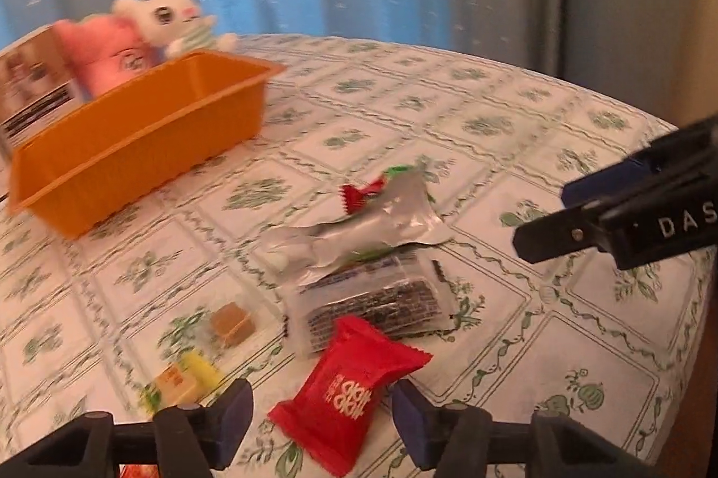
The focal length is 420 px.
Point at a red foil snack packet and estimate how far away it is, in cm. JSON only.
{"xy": [329, 413], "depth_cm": 17.2}
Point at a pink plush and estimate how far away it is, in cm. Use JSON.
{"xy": [106, 51], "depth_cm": 49.0}
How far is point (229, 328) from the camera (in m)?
0.228
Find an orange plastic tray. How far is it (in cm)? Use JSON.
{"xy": [188, 110], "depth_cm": 31.3}
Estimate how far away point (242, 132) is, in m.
0.380
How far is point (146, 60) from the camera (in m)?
0.537
